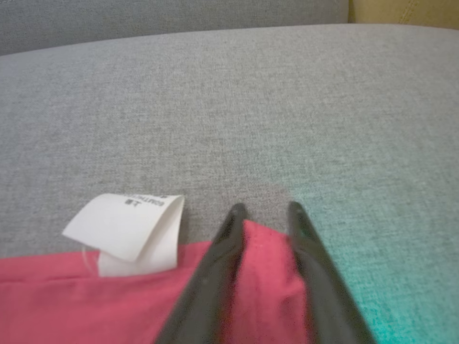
Operator: What's the actual width across the white tag? [centimeters] A rough figure will do.
Robot: Around 4 cm
Operator: camera to the white tag distance pls
[centimeters] A rough figure will do.
Robot: Around 8 cm
